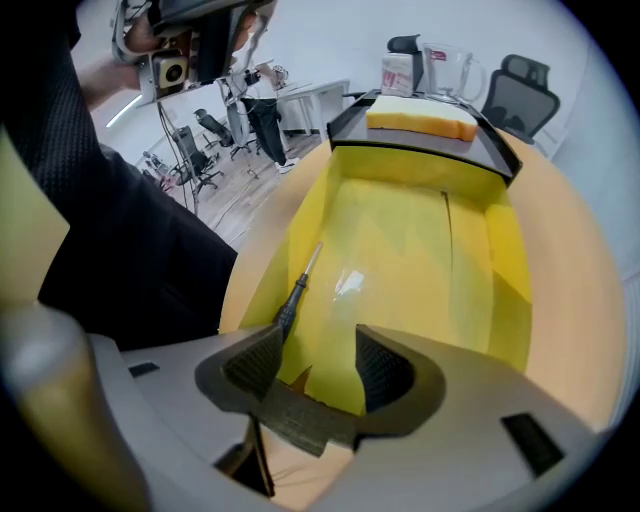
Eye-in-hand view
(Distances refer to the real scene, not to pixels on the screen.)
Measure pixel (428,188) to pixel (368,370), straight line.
193 mm

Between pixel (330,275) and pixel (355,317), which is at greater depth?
Pixel (330,275), I'd say.

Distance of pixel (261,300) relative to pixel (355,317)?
About 77 mm apart.

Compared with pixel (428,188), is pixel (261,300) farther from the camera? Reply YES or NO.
NO.

